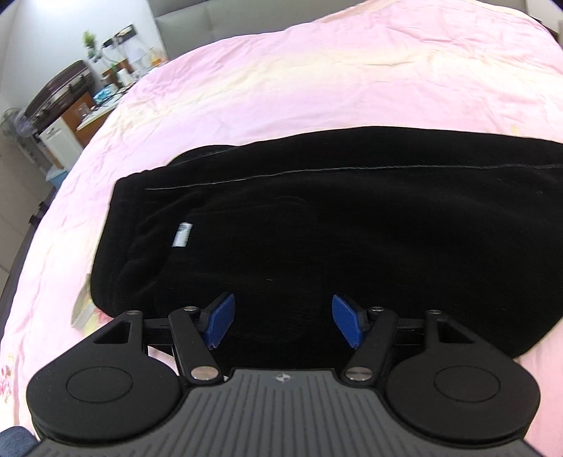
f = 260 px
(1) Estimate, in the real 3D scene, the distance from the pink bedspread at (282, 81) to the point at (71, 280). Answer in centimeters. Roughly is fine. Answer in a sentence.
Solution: The vector from the pink bedspread at (282, 81) to the point at (71, 280) has a length of 56 cm.
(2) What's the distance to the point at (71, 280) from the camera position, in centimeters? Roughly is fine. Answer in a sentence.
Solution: Along the camera's viewing axis, the point at (71, 280) is 32 cm out.
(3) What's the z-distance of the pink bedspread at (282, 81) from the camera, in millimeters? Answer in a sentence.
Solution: The estimated depth of the pink bedspread at (282, 81) from the camera is 484 mm.
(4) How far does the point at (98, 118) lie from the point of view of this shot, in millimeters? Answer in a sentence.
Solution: Along the camera's viewing axis, the point at (98, 118) is 1102 mm out.
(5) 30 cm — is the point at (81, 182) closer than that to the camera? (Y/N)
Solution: N.
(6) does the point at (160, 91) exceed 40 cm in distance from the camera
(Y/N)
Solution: Y.
